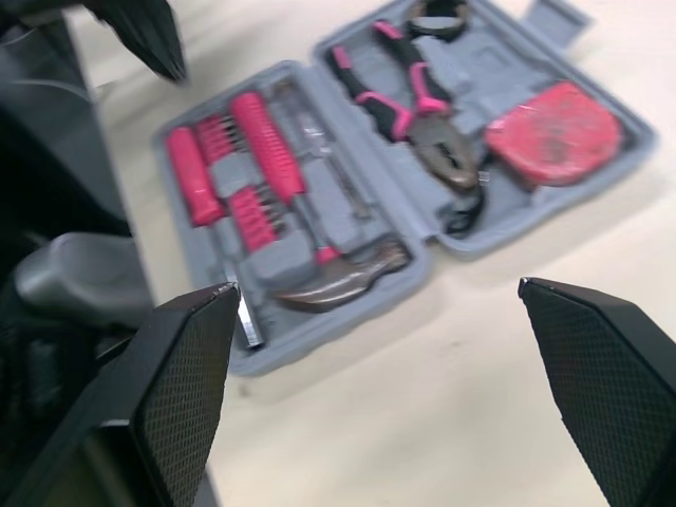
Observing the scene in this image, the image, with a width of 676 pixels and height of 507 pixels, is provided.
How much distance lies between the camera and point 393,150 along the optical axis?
243mm

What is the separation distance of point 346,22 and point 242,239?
0.208 m

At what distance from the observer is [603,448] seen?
0.232 ft

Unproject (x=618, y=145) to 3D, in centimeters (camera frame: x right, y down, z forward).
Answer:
(13.8, -5.4, 20.4)

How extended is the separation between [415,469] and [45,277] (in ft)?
1.107

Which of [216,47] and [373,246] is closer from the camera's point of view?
[373,246]

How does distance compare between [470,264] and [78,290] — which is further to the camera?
[78,290]

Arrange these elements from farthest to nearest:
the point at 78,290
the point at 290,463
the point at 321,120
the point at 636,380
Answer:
the point at 78,290 > the point at 321,120 > the point at 290,463 > the point at 636,380

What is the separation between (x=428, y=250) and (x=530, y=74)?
0.129m

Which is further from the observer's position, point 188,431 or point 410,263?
point 410,263

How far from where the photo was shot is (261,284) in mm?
229

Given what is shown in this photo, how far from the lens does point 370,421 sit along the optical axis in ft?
0.632

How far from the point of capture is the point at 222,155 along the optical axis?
0.911ft

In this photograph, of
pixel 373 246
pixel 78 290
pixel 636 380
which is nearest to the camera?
pixel 636 380

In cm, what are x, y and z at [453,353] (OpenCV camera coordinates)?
(5.4, 4.7, 19.7)

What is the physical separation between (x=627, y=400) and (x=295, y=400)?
165mm

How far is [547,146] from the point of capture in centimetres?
21.2

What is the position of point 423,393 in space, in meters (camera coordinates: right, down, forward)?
(0.039, 0.065, 0.193)

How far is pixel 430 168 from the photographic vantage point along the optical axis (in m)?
0.232

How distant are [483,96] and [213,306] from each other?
0.741 feet

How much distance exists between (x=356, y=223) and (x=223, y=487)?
0.147 meters

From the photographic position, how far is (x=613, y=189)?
21.2 centimetres

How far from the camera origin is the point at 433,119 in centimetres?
24.4
